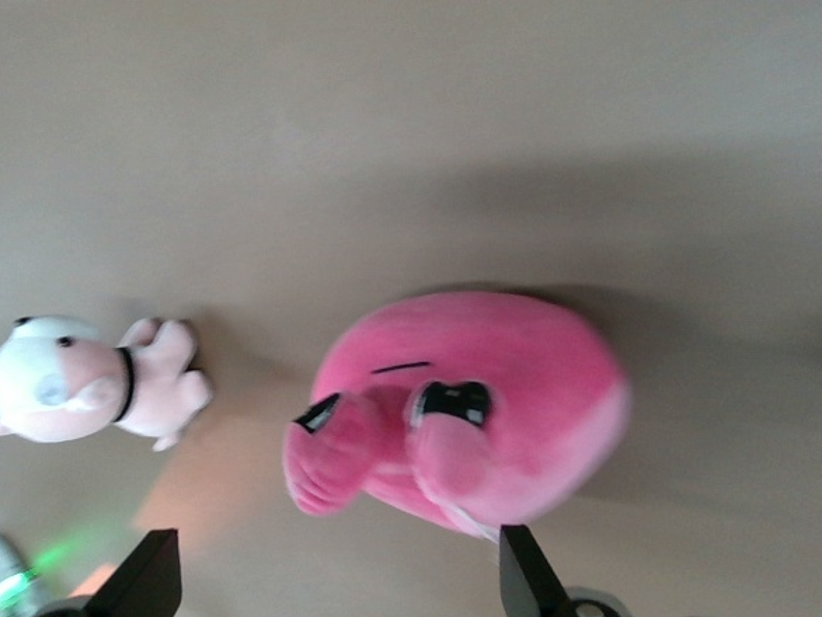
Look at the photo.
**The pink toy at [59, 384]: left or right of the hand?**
left

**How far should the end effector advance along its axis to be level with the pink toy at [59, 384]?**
285 mm

